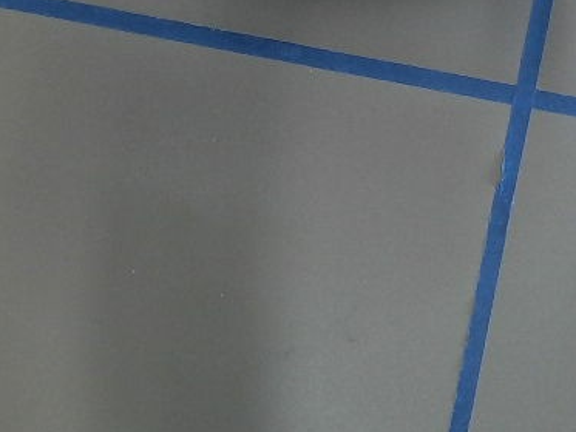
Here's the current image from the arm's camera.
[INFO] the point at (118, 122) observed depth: 14.8 inches
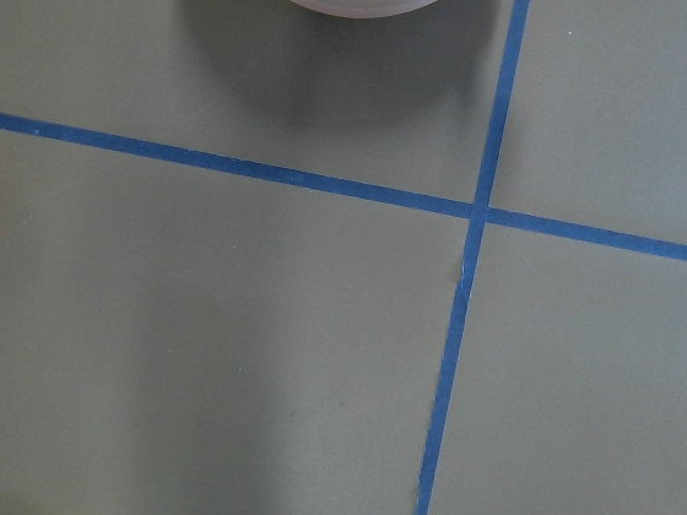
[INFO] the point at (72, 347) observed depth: 14.2 inches
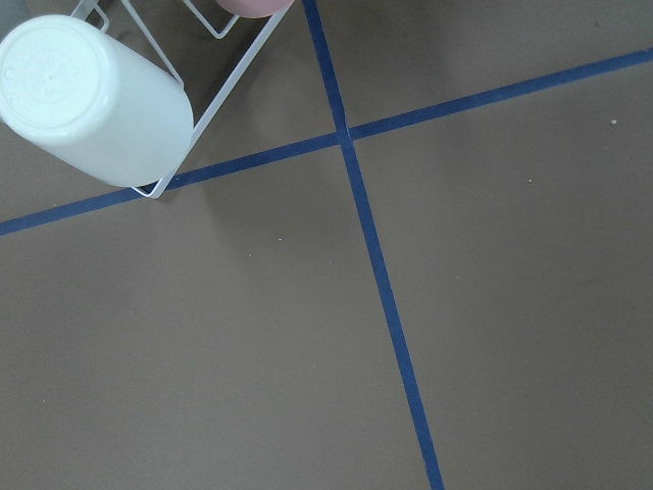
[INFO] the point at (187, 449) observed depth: 14.5 inches
